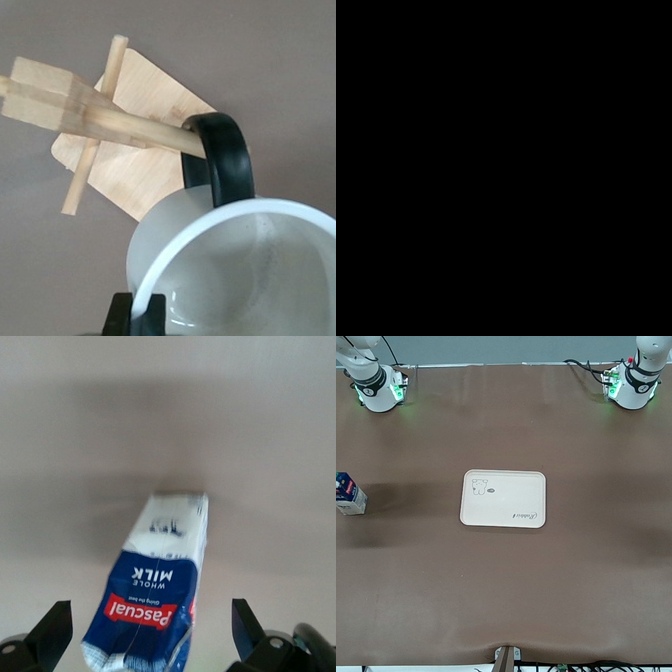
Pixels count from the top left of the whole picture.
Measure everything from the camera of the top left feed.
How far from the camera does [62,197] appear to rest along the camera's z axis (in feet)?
1.689

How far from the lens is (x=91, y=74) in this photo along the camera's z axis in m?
0.510

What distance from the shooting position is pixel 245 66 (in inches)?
19.65

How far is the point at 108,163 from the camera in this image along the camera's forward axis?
0.499 meters

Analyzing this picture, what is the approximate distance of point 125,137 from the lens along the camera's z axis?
319mm

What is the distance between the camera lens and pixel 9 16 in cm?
51.4

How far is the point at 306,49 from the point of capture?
1.623 feet

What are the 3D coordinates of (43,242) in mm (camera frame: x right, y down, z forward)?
(-157, 94, 517)

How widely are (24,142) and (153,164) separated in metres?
0.165

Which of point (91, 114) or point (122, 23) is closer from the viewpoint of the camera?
point (91, 114)

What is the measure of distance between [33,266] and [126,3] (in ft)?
1.131

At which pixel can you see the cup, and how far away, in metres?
(268, 300), 0.222 metres

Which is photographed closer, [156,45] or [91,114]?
[91,114]

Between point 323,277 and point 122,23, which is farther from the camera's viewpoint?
point 122,23

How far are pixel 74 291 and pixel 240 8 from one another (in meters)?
0.402

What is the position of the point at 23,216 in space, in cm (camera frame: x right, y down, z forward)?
(-18.1, 6.1, 51.8)

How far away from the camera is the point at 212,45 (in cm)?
50.1

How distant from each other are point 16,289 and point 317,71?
45.8 cm
